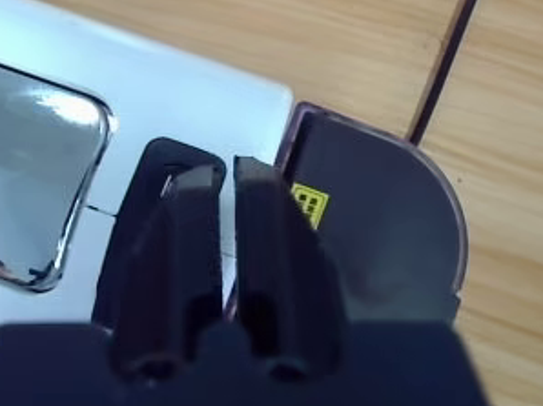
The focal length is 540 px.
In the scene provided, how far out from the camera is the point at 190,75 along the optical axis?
0.142m

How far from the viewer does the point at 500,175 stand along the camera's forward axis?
356 millimetres

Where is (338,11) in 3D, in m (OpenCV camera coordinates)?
(0.042, -0.123, 0.351)

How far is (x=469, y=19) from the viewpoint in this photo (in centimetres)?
35.4

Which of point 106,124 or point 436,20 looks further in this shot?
point 436,20

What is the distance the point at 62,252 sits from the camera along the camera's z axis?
126mm

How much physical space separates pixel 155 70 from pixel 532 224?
11.66 inches

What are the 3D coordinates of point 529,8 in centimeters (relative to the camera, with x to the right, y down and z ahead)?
(16.3, -12.4, 35.7)

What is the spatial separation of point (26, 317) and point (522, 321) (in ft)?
1.044

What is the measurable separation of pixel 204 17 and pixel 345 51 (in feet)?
0.305

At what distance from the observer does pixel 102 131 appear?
0.418ft

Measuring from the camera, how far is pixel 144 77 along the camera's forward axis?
0.136 meters

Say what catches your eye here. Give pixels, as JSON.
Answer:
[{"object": "grey water tank", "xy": [381, 212]}]

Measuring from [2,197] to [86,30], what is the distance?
5.3 centimetres

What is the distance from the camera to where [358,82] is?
351 mm

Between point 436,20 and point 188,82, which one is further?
point 436,20

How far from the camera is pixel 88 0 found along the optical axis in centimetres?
34.1
